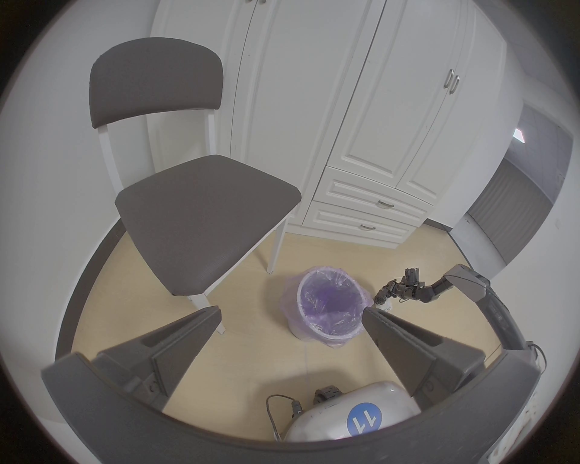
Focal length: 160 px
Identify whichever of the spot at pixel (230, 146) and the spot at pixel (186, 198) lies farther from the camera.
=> spot at pixel (230, 146)
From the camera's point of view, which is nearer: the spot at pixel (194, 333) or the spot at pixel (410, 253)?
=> spot at pixel (194, 333)
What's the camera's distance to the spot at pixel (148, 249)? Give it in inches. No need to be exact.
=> 8
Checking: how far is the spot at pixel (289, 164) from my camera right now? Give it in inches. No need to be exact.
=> 25
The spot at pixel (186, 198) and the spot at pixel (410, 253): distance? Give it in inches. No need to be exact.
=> 59
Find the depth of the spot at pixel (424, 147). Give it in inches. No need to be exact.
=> 21
